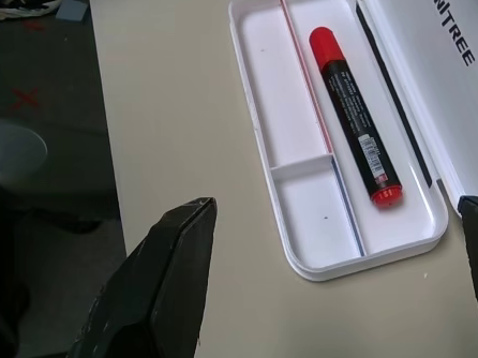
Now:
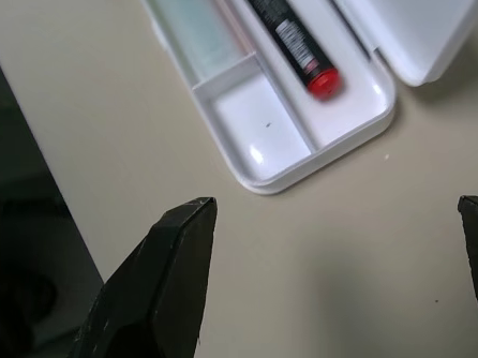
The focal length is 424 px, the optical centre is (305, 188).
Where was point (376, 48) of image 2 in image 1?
[439, 179]
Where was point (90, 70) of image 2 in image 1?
[181, 125]
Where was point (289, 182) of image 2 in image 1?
[334, 275]
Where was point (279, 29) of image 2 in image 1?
[361, 139]
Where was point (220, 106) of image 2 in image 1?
[287, 190]
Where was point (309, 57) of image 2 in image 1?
[381, 170]
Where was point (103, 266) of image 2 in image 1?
hidden
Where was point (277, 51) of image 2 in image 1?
[350, 157]
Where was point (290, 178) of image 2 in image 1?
[336, 272]
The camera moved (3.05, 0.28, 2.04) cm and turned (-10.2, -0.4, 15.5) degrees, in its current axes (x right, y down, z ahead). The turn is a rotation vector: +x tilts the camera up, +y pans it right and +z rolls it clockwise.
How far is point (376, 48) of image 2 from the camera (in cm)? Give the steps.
Match in image 1: (439, 179)
Lens distortion: small
With the camera's turn undone = (439, 179) rotated by (10.2, 0.4, -15.5) degrees = (428, 66)
Disparity in x = 428 − 376 = 52 px
Pixels from centre = 428 − 305 = 123 px
Depth = (focal length × move right − pixels from centre × move ahead) / disparity = (424 × 3.05 − 123 × 2.04) / 52 = (1293.2 − 250.92) / 52 = 1042.28 / 52 = 20.0 cm
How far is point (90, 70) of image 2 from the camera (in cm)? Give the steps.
Match in image 1: (181, 125)
Lens distortion: small
With the camera's turn undone = (181, 125) rotated by (10.2, 0.4, -15.5) degrees = (157, 83)
Disparity in x = 157 − 90 = 67 px
Pixels from centre = 157 − 305 = -148 px
Depth = (focal length × move right − pixels from centre × move ahead) / disparity = (424 × 3.05 − (-148) × 2.04) / 67 = (1293.2 − (-301.92)) / 67 = 1595.12 / 67 = 23.8 cm
